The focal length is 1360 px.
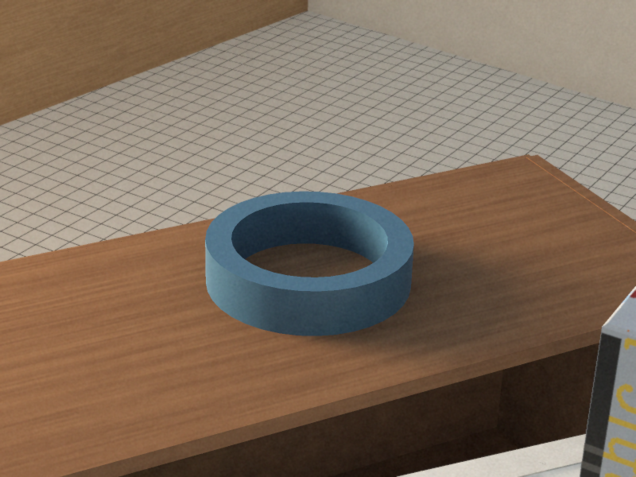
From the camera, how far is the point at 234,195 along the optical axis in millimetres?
3419

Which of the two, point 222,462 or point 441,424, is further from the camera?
point 441,424

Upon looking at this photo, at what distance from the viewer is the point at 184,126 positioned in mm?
3780

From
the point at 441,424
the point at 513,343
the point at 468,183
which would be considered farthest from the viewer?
the point at 441,424

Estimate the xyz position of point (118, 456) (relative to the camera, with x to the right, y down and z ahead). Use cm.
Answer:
(-8.0, 8.7, 54.5)

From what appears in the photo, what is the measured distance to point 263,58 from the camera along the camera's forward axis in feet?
13.964

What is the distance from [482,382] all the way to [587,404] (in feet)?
0.303

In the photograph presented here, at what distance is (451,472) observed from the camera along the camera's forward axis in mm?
372

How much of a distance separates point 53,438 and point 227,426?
71 millimetres

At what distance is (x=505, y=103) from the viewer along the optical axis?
398.9 centimetres

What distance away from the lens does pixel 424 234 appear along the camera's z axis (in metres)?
0.716

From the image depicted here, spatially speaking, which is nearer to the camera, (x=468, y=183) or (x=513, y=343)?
(x=513, y=343)

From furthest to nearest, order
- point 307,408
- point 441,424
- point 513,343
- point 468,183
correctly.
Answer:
point 441,424
point 468,183
point 513,343
point 307,408

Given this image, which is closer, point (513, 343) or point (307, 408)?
point (307, 408)

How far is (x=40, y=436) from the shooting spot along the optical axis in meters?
0.555

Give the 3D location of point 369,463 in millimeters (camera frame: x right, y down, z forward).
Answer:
(32, 142, 858)

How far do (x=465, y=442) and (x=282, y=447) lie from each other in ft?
0.438

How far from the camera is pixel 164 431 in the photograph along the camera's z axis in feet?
1.838

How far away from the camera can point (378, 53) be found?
432.1cm

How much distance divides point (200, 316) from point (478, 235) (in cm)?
16.5

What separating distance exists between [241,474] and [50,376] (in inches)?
9.62

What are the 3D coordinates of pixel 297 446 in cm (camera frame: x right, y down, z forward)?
(-1.2, 12.6, 82.3)

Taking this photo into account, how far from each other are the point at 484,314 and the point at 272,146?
10.016 feet
